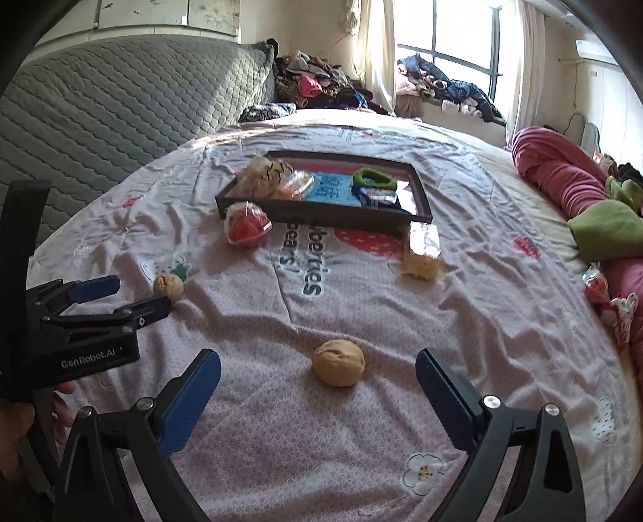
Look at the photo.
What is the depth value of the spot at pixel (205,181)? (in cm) 44.0 cm
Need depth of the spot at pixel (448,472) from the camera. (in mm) 106 mm
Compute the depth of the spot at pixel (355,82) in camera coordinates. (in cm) 184.9 cm
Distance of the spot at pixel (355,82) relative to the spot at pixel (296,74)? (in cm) 78.4 cm
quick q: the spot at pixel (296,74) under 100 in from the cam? yes
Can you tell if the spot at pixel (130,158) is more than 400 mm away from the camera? yes
